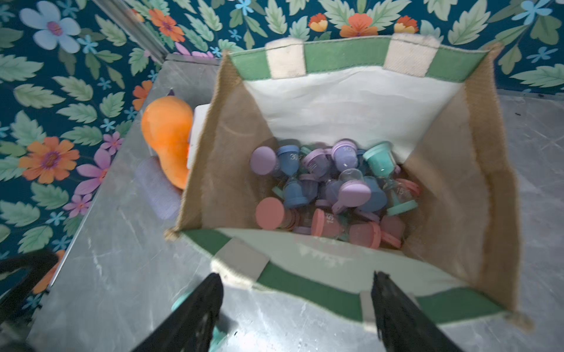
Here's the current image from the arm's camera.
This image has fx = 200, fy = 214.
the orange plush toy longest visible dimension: 15 centimetres
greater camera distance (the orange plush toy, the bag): the orange plush toy
